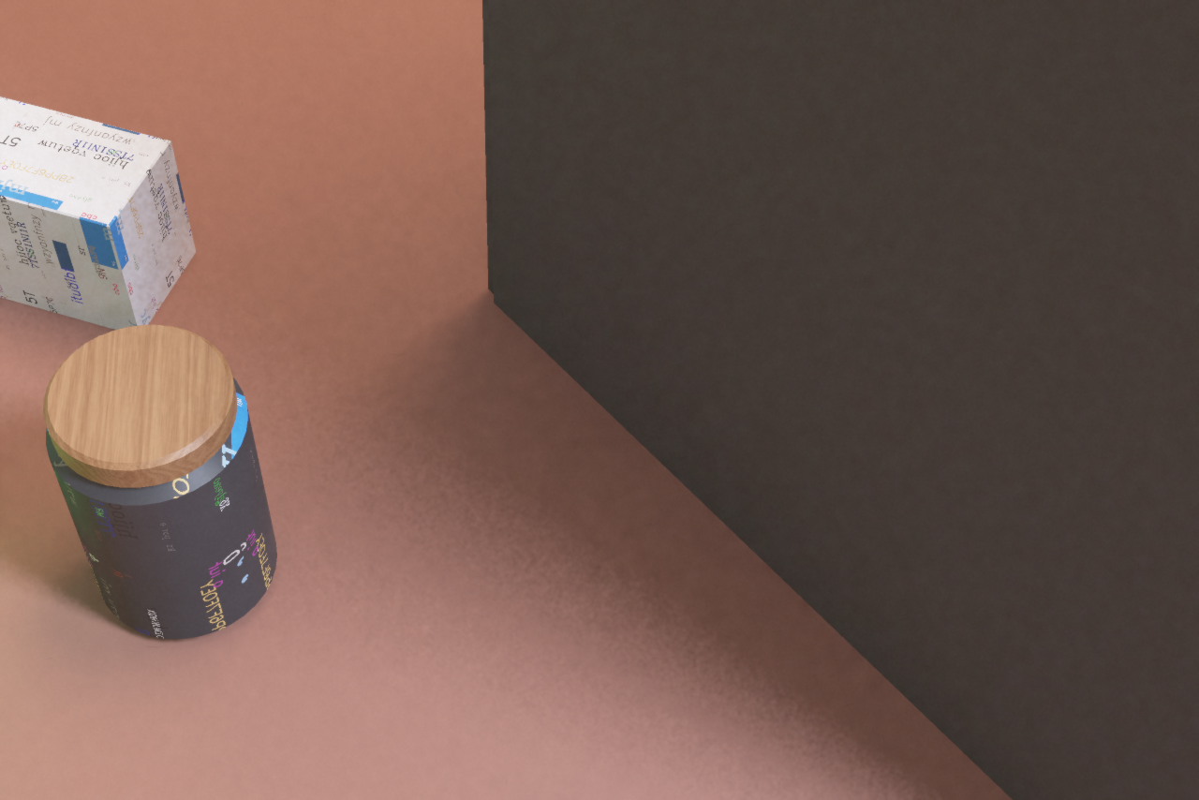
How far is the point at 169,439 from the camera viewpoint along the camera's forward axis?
1.989 feet

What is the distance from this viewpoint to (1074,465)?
52.8cm

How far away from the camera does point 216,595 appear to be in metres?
0.674

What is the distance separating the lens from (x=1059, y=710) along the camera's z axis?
1.989 feet

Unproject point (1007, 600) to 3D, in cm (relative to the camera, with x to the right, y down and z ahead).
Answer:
(15.0, 7.3, 59.7)

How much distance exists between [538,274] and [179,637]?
232 millimetres

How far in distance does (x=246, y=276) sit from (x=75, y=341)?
9.0 centimetres

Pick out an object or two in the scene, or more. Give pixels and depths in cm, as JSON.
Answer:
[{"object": "jar", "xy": [162, 480], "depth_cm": 60.8}]

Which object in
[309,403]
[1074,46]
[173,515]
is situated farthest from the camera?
[309,403]

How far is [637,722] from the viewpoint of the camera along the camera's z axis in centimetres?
68.1

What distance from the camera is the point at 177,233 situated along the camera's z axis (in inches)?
31.81

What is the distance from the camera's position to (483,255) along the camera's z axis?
2.764 ft

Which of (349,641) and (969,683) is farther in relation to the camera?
(349,641)

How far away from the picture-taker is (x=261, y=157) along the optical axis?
2.888 ft

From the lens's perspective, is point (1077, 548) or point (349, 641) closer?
point (1077, 548)

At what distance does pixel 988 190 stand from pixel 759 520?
25.5 cm

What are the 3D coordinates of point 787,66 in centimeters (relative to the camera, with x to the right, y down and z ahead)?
(6.2, -11.1, 54.2)

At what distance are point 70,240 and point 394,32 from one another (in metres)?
0.271
